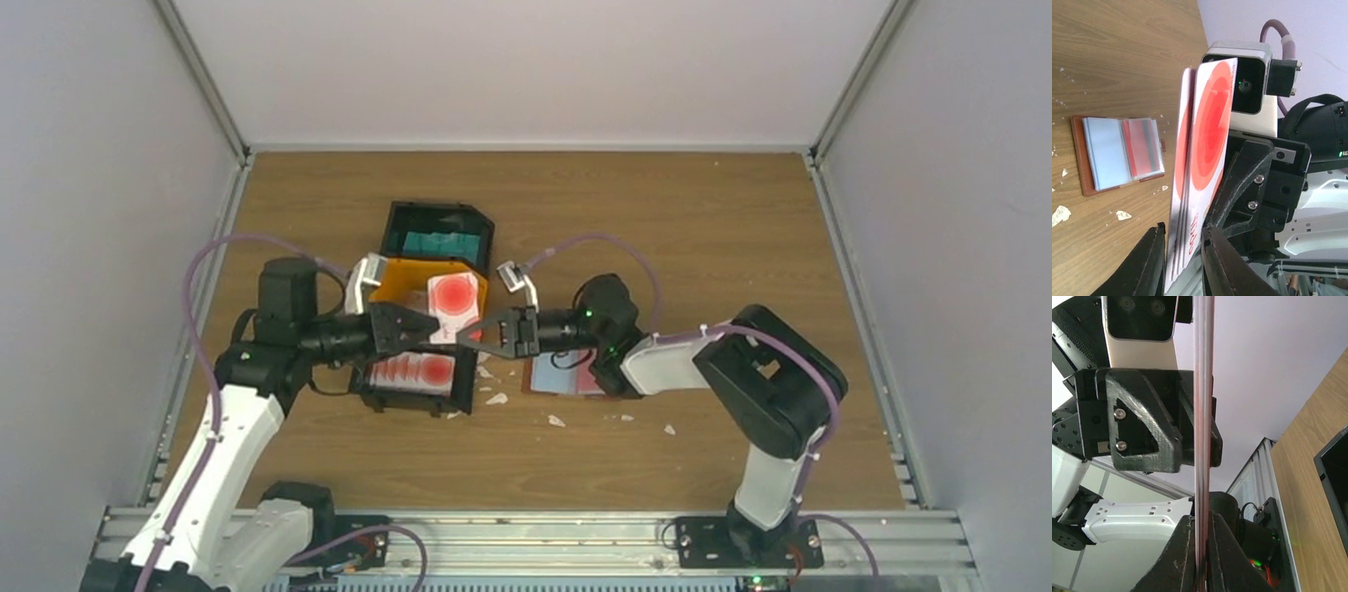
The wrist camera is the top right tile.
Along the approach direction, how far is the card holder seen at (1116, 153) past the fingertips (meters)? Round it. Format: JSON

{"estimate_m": 0.24}

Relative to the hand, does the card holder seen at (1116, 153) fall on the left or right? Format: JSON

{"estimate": "left"}

